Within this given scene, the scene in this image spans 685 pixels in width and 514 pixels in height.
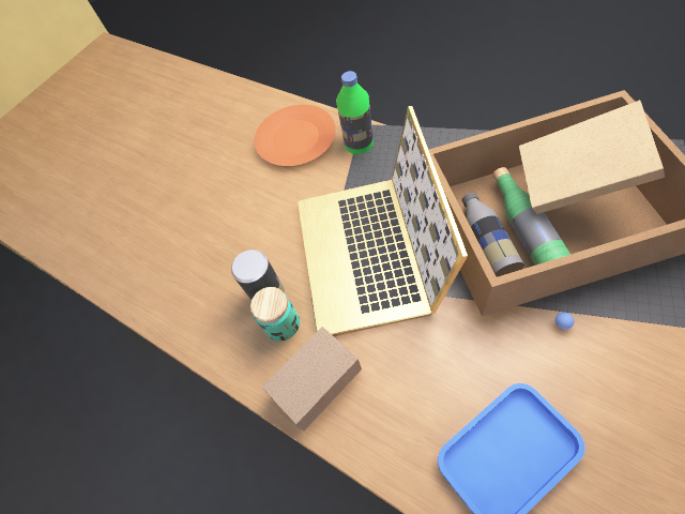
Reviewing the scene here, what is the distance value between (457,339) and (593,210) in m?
0.378

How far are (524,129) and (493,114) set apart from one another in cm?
142.1

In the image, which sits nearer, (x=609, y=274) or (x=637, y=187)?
(x=609, y=274)

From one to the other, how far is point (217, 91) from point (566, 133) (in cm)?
87.2

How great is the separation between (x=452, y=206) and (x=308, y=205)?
1.047 feet

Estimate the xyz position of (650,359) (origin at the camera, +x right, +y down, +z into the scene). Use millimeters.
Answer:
(496, 165, 719)

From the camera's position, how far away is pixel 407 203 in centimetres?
86.2

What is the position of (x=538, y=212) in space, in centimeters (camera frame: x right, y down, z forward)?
(35.2, -8.0, 80.0)

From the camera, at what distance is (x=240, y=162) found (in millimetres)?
1060

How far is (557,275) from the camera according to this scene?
2.367ft

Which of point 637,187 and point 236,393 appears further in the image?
point 637,187

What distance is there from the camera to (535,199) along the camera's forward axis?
78.1 centimetres

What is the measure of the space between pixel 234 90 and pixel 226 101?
0.043 meters

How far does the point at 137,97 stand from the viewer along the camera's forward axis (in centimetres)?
123.5

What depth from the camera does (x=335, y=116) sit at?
1092 millimetres

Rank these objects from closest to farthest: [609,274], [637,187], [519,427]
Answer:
1. [519,427]
2. [609,274]
3. [637,187]

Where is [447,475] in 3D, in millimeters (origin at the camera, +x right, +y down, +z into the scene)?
(156, 323, 659)

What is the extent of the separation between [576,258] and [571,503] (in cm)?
35.7

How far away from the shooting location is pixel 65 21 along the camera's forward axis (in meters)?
1.320

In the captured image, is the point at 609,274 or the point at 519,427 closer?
the point at 519,427

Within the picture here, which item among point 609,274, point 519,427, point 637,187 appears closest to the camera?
point 519,427

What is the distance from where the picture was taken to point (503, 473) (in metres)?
0.666

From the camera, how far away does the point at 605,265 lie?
2.424 feet
